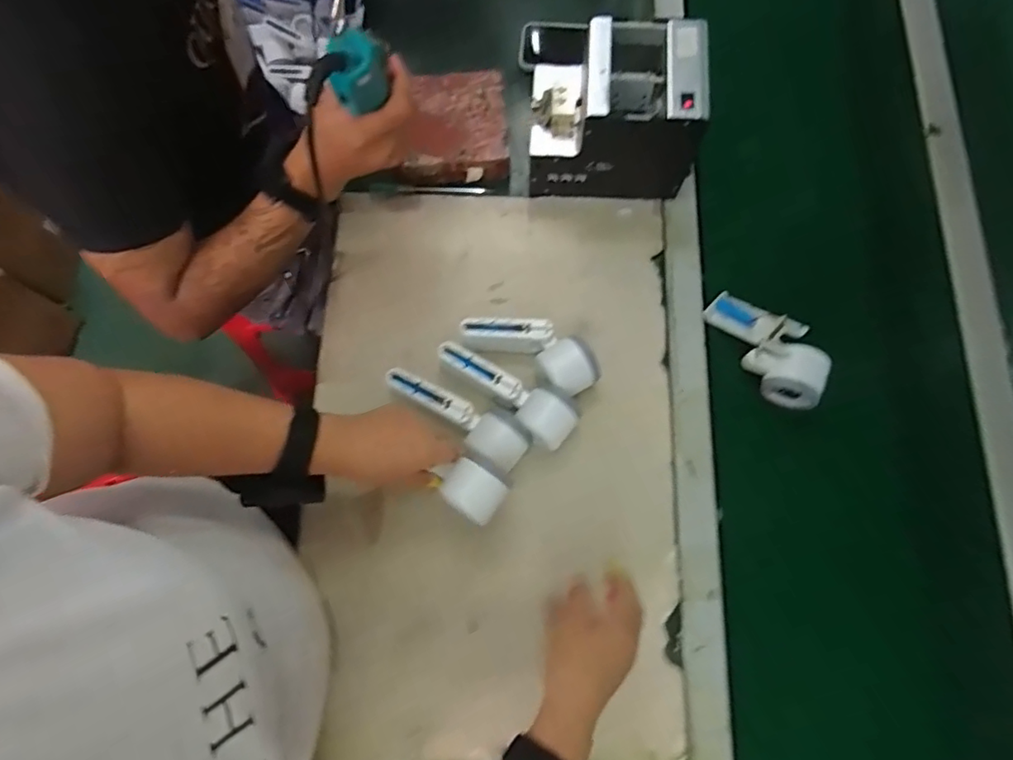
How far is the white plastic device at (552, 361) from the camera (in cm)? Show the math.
Endpoints: (465, 319), (595, 382)
Actual size: about 16.6 cm
Size in the image = sqrt((595 - 465)^2 + (382 - 319)^2) = 144 px
Focal length: about 550 px
Depth = focal length * actual size / size in the image = 550 * 16.6 / 144 = 63.4 cm
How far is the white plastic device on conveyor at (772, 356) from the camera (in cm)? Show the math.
Endpoints: (722, 292), (812, 409)
Actual size: about 16.8 cm
Size in the image = sqrt((812 - 722)^2 + (409 - 292)^2) = 148 px
Depth = focal length * actual size / size in the image = 550 * 16.8 / 148 = 62.4 cm
